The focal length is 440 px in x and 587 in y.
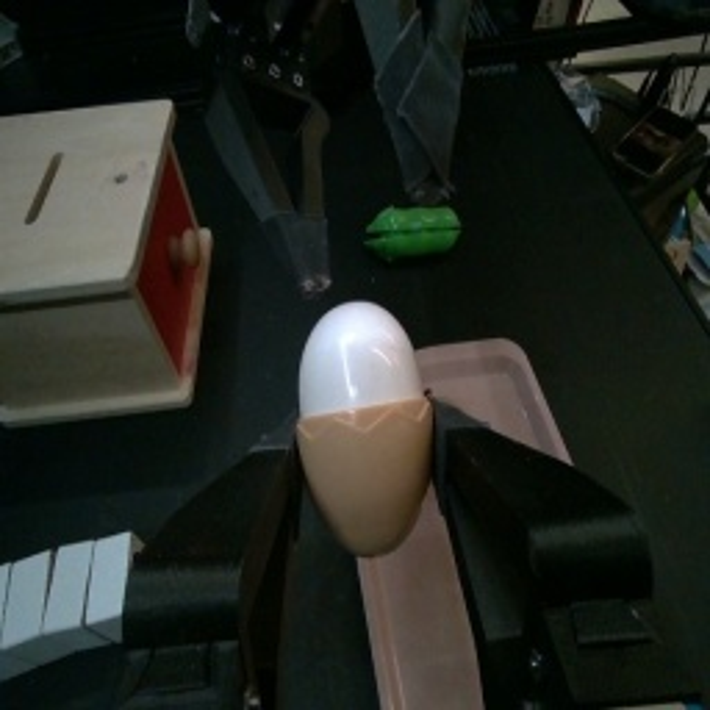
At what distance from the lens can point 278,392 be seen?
361 mm

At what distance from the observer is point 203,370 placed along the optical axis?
0.373 metres

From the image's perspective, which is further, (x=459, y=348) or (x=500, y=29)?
(x=500, y=29)

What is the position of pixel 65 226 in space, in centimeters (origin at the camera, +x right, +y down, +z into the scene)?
(-19.3, -6.6, 28.5)

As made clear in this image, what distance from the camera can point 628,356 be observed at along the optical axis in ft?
1.189

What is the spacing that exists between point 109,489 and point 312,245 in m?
0.278

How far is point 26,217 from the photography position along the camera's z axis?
0.290 meters

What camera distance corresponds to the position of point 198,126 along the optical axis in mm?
539

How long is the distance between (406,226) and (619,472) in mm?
231

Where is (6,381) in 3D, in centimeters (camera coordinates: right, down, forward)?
(-26.5, 1.3, 32.7)

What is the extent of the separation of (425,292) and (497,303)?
65 millimetres

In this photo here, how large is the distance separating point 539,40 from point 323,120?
538 mm

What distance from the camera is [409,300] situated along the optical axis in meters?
0.403

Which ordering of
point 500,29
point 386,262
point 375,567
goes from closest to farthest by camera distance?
1. point 375,567
2. point 386,262
3. point 500,29

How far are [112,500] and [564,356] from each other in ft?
1.216

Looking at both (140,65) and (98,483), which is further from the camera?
(140,65)

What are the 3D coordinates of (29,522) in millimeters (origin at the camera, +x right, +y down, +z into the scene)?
(-245, 92, 322)

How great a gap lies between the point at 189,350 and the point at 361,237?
0.187 meters

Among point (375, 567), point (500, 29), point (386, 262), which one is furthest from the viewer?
point (500, 29)

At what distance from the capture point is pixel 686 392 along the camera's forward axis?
0.343 meters

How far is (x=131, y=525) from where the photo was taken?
316mm

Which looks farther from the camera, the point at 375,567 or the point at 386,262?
the point at 386,262

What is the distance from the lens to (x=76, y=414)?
352mm
